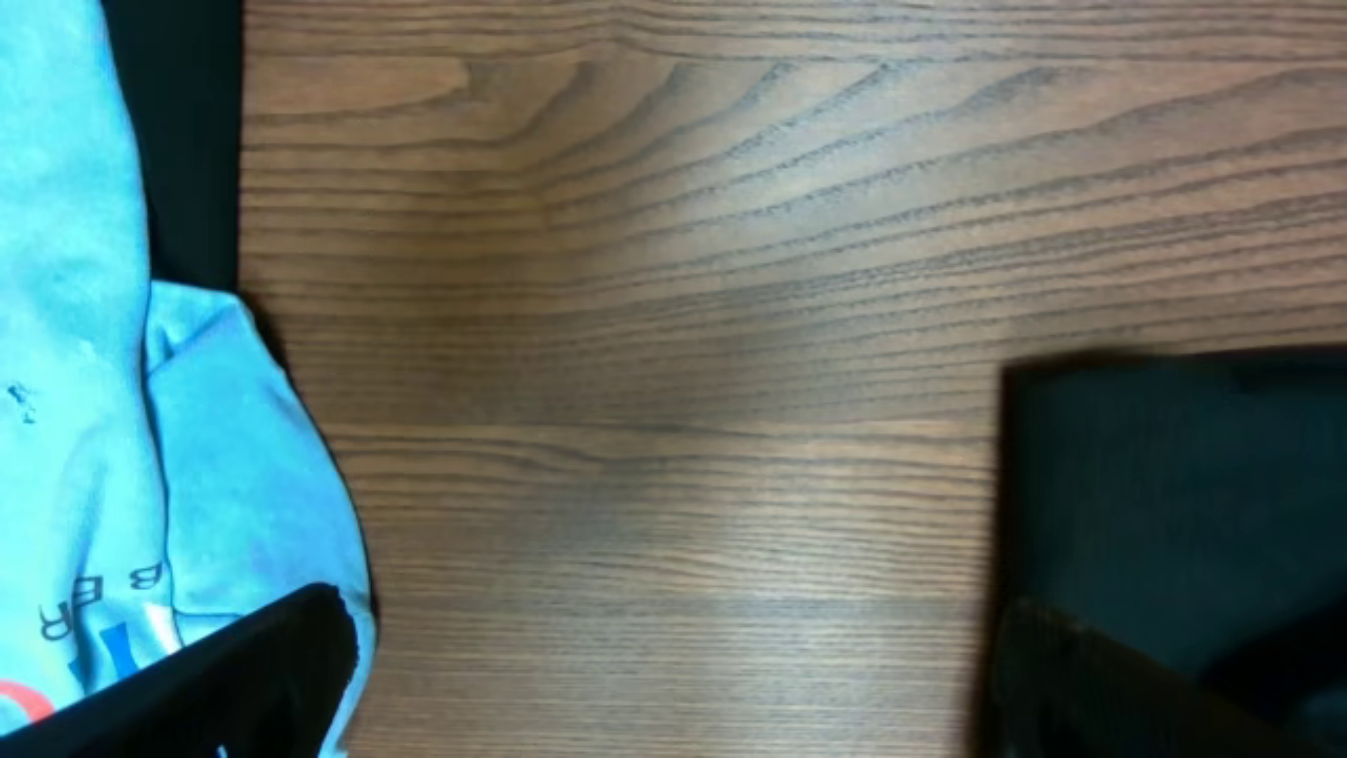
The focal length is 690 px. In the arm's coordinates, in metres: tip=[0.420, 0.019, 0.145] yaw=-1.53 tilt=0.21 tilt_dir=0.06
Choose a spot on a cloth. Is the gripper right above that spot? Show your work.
Cloth: pixel (175, 504)
Where the gripper would land: (675, 371)
Offset right in the picture ~ -0.175 m
Offset up in the picture ~ -0.045 m
Picture right, in the arm's axes = (cos(yaw), sin(yaw)) = (cos(-1.53), sin(-1.53)) = (0.041, -0.999)
Picture up, in the arm's axes = (-sin(yaw), cos(yaw)) = (0.999, 0.041)
Move = offset right * picture right + offset up * picture up = -0.175 * (0.041, -0.999) + (-0.045) * (0.999, 0.041) = (-0.052, 0.173) m
Target = tip + move = (0.420, 0.019) + (-0.052, 0.173) = (0.368, 0.192) m
Distance to move = sqrt((-0.052)**2 + 0.173**2) = 0.181 m
Lined up (within 0.02 m)? 0.181 >= 0.02, so no
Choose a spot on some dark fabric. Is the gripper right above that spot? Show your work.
Dark fabric: pixel (175, 34)
Where the gripper would land: (675, 371)
Offset right in the picture ~ -0.148 m
Offset up in the picture ~ 0.105 m
Picture right, in the arm's axes = (cos(yaw), sin(yaw)) = (cos(-1.53), sin(-1.53)) = (0.041, -0.999)
Picture up, in the arm's axes = (-sin(yaw), cos(yaw)) = (0.999, 0.041)
Move = offset right * picture right + offset up * picture up = -0.148 * (0.041, -0.999) + 0.105 * (0.999, 0.041) = (0.099, 0.152) m
Target = tip + move = (0.420, 0.019) + (0.099, 0.152) = (0.519, 0.171) m
Distance to move = sqrt(0.099**2 + 0.152**2) = 0.181 m
Lined up (within 0.02 m)? 0.181 >= 0.02, so no
